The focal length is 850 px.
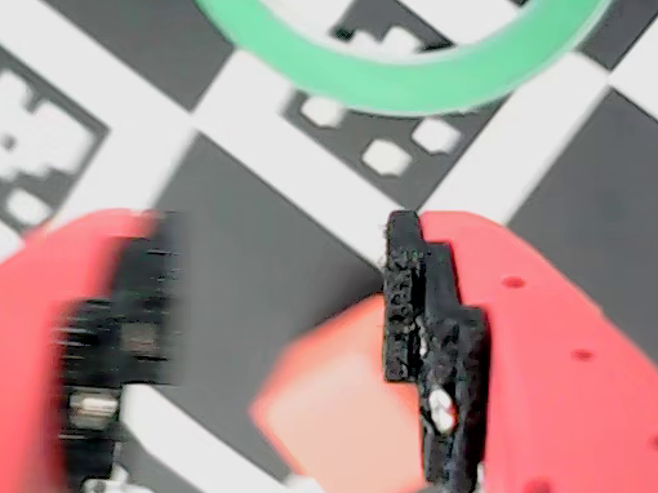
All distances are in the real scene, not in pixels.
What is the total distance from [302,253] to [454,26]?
0.076 metres

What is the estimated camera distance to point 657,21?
7.49 inches

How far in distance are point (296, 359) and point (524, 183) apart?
0.081 m

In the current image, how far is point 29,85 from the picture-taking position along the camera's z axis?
0.253 meters

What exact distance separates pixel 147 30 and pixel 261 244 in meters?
0.068

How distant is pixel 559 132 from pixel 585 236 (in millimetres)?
28

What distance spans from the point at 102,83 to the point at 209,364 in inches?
3.54

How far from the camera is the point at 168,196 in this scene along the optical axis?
0.248m

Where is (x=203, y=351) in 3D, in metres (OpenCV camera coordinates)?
(-0.038, 0.032, 0.261)

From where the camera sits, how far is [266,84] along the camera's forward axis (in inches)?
8.97

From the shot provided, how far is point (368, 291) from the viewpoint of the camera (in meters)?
0.235

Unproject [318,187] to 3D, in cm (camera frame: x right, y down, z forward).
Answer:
(-0.3, -1.6, 23.1)

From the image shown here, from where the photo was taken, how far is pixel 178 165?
0.244 meters

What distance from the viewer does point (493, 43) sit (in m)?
0.203

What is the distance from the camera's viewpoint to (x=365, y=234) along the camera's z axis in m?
0.230

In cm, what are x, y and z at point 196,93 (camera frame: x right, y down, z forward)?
(-3.7, -4.2, 23.6)

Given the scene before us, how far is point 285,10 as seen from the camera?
21.9 cm

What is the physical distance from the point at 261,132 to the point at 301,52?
0.026 metres
